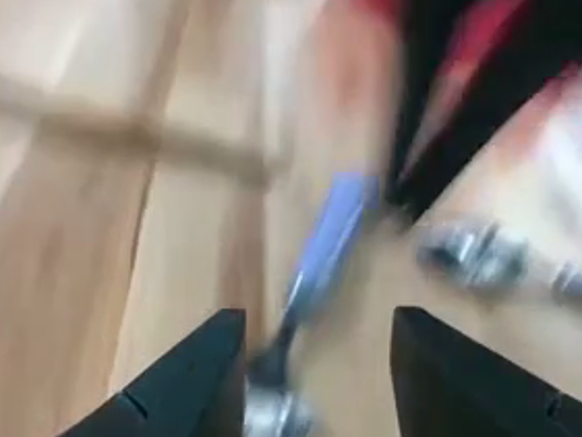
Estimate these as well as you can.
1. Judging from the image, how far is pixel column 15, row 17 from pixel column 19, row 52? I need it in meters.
0.027 meters
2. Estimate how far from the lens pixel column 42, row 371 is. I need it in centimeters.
16.8 centimeters
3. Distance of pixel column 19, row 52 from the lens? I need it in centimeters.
26.8 centimeters
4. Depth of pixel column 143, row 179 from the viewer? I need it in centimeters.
24.1 centimeters
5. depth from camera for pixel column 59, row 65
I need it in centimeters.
27.2 centimeters
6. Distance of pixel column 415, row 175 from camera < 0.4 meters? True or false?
true
